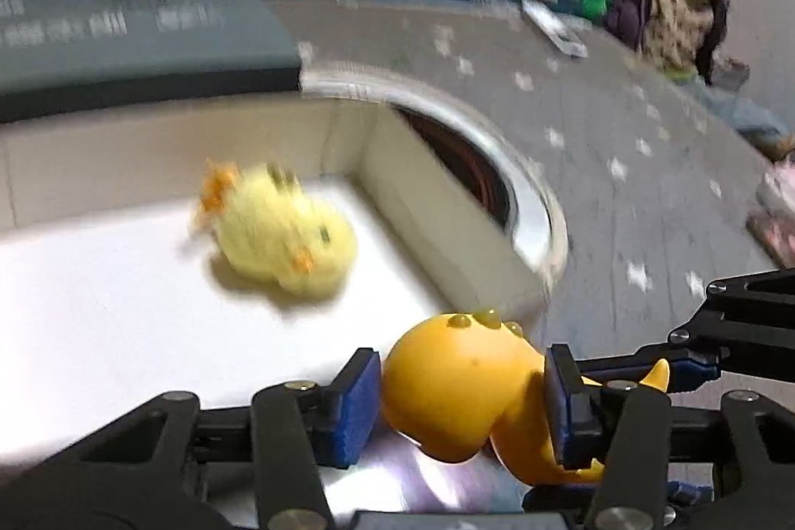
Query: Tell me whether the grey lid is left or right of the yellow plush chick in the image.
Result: left
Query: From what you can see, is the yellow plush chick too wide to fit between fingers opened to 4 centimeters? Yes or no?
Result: Yes
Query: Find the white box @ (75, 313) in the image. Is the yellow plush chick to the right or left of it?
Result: right
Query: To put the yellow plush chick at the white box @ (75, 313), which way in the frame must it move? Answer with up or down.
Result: down
